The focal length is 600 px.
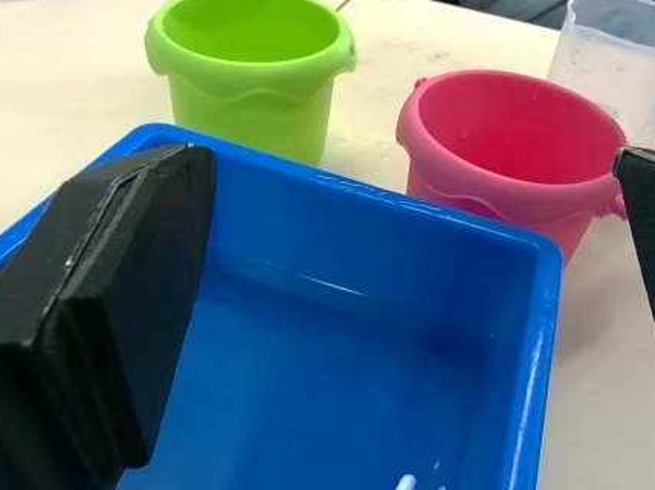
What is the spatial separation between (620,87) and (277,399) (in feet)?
0.934

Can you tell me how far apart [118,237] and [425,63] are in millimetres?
510

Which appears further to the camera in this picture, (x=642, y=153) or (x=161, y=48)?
(x=161, y=48)

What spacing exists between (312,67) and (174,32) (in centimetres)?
9.5

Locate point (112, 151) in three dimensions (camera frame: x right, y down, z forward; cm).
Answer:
(-8.2, -3.6, 23.5)

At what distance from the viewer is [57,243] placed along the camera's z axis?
65 millimetres

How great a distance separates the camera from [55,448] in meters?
0.067

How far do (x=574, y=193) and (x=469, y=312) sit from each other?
6.9 cm

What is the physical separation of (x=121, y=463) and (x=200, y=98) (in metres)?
0.279

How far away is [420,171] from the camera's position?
0.911 feet

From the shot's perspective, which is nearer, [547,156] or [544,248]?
[544,248]

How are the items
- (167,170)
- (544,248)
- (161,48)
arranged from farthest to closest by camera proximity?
(161,48) → (544,248) → (167,170)

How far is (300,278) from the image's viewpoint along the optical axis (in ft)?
0.931

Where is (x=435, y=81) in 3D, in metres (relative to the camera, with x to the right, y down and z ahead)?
(0.057, -0.087, 0.312)

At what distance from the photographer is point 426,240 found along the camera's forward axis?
247mm

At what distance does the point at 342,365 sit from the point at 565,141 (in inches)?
6.77

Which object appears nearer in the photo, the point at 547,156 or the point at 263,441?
the point at 263,441

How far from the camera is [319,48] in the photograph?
1.198ft

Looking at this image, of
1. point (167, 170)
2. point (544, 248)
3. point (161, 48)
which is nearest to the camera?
point (167, 170)

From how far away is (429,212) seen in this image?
0.242 meters

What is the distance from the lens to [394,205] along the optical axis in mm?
244

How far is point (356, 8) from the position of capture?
64.9 centimetres

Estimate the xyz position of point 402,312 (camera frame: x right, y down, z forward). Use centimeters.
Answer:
(3.4, 3.0, 27.1)
